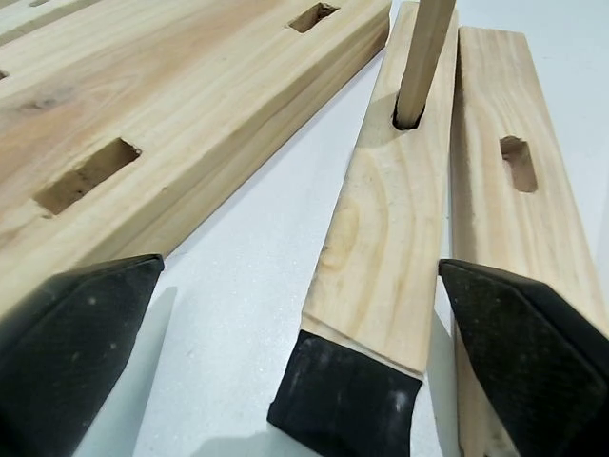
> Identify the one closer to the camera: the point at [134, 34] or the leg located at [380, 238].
leg located at [380, 238]
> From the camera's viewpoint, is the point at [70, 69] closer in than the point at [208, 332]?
No
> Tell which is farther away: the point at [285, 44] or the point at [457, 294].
point at [285, 44]
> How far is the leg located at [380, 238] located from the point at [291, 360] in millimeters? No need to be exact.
47
